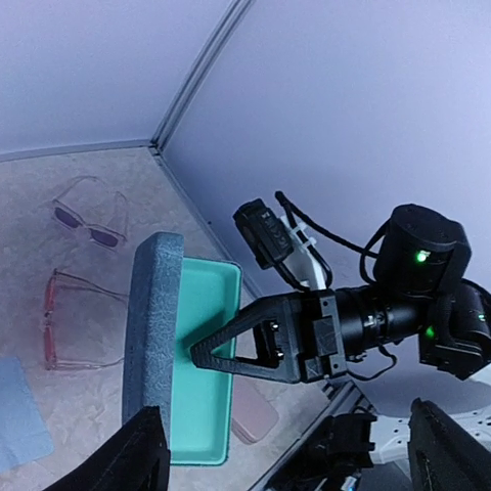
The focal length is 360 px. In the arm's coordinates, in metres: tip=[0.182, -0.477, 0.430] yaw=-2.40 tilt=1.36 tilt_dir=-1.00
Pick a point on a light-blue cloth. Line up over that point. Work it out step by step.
Light-blue cloth: pixel (1, 434)
Going straight down, the gripper lands: below the image
Error right in the image: about -0.121 m
Error up in the image: about 0.041 m
Image right, in the arm's axes = (cos(yaw), sin(yaw)) = (cos(-2.40), sin(-2.40)) = (-0.737, -0.675)
Image up, in the arm's axes = (-sin(yaw), cos(yaw)) = (0.675, -0.737)
Move = error right * image right + error up * image up = -0.121 * (-0.737, -0.675) + 0.041 * (0.675, -0.737) = (0.117, 0.051) m
New position = tip + move = (0.182, -0.477) + (0.117, 0.051) = (0.299, -0.426) m
Length of the move = sqrt(0.117^2 + 0.051^2) = 0.128 m
Lined up to begin with (within 0.02 m)? 0.128 >= 0.02, so no
